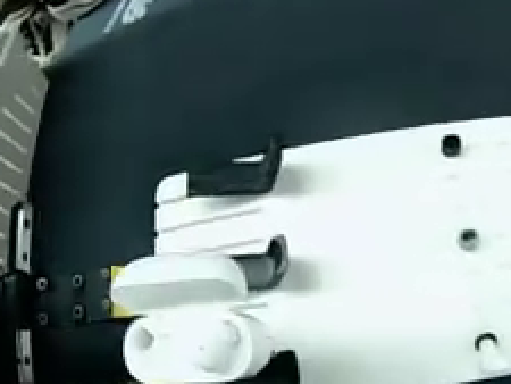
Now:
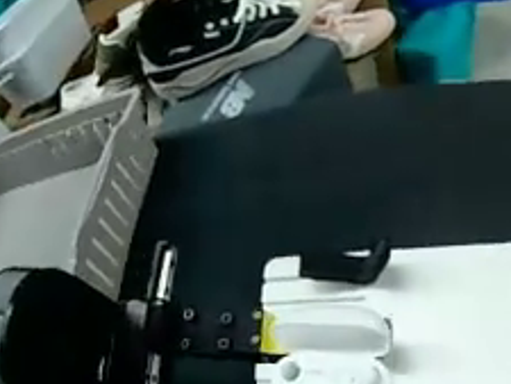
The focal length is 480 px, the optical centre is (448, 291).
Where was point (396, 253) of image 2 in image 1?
[293, 153]
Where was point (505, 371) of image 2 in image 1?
[425, 279]
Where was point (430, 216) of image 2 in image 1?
[334, 104]
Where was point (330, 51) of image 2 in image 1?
out of view
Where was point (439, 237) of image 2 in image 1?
[345, 126]
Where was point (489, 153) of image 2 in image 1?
[402, 24]
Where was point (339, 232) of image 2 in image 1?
[234, 135]
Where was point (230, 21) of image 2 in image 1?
out of view
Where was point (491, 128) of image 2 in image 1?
out of view
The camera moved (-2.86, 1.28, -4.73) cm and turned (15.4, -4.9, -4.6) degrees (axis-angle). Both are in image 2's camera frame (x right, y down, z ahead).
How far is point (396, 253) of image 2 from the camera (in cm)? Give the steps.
Match in image 1: (293, 153)
Lens distortion: too large to triangulate
Depth by eye ≈ 35.5 cm
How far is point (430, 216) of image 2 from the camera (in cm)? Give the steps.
Match in image 1: (334, 104)
Lens distortion: too large to triangulate
Depth by eye ≈ 37.7 cm
